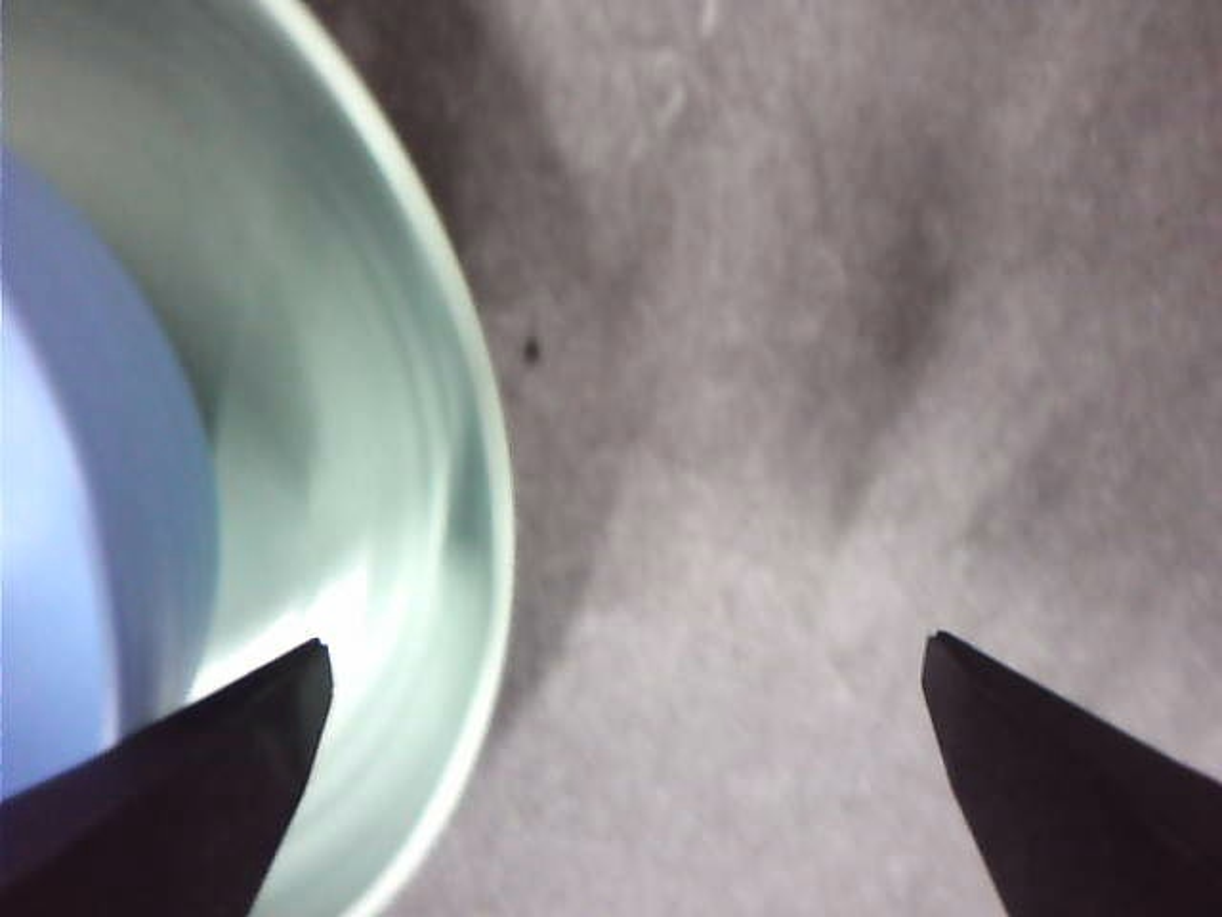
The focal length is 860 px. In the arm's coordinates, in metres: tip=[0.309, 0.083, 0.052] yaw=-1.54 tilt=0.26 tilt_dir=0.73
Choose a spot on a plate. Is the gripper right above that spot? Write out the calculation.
Plate: pixel (361, 480)
Spot straight below the gripper: (658, 596)
Gap right in the image ≈ -0.052 m
Gap up in the image ≈ 0.020 m
Image right, in the arm's axes = (cos(yaw), sin(yaw)) = (cos(-1.54), sin(-1.54)) = (0.031, -1.000)
Image up, in the arm's axes = (-sin(yaw), cos(yaw)) = (1.000, 0.031)
Move = gap right * image right + gap up * image up = -0.052 * (0.031, -1.000) + 0.020 * (1.000, 0.031) = (0.018, 0.053) m
Goal = tip + move = (0.309, 0.083) + (0.018, 0.053) = (0.327, 0.136) m
Length of the move = sqrt(0.018^2 + 0.053^2) = 0.056 m
Lined up (within 0.02 m)? 0.056 >= 0.02, so no
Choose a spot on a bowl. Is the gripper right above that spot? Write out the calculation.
Bowl: pixel (58, 480)
Spot straight below the gripper: (658, 596)
Gap right in the image ≈ -0.050 m
Gap up in the image ≈ 0.034 m
Image right, in the arm's axes = (cos(yaw), sin(yaw)) = (cos(-1.54), sin(-1.54)) = (0.031, -1.000)
Image up, in the arm's axes = (-sin(yaw), cos(yaw)) = (1.000, 0.031)
Move = gap right * image right + gap up * image up = -0.050 * (0.031, -1.000) + 0.034 * (1.000, 0.031) = (0.032, 0.051) m
Goal = tip + move = (0.309, 0.083) + (0.032, 0.051) = (0.341, 0.134) m
Length of the move = sqrt(0.032^2 + 0.051^2) = 0.060 m
Lined up (within 0.02 m)? 0.060 >= 0.02, so no
